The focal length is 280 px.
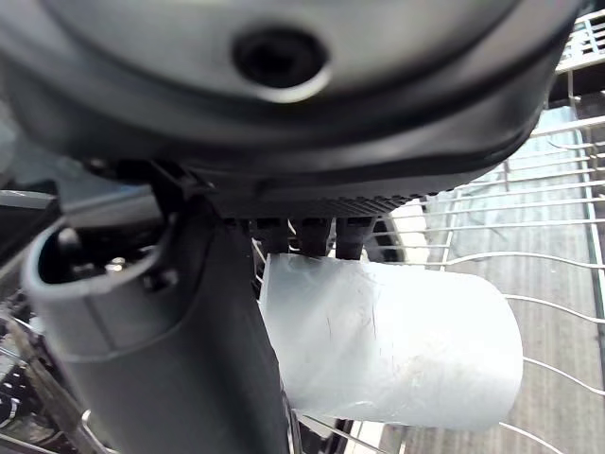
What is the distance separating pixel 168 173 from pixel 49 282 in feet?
0.086

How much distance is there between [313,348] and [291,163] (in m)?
0.082

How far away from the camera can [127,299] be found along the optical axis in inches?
1.79

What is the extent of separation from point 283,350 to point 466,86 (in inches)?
3.95

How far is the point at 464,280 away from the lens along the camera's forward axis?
13.7cm

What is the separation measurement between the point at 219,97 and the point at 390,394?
121 mm

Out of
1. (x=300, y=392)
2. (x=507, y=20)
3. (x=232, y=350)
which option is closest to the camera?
(x=507, y=20)

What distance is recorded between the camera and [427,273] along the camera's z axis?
137 mm

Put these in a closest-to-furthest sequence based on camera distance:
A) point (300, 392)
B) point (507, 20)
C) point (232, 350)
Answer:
point (507, 20)
point (232, 350)
point (300, 392)

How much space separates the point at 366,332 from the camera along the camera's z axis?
114 mm

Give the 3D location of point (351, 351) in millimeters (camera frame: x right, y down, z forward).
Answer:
(20, 45, 113)

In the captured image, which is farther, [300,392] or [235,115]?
[300,392]

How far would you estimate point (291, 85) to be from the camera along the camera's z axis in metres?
0.047

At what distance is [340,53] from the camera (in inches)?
1.76

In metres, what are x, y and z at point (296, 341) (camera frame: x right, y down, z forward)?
(-0.002, 0.041, 0.113)

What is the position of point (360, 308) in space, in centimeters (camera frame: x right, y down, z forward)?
(2.5, 3.0, 11.9)

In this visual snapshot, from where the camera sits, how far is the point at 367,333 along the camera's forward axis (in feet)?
0.374

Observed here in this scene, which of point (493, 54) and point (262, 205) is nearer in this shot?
point (493, 54)

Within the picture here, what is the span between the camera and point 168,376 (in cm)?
5.3

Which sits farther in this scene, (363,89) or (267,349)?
(267,349)

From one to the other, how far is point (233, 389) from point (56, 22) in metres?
0.073

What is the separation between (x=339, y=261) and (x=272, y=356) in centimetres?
5.9

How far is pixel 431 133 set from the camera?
0.053 metres
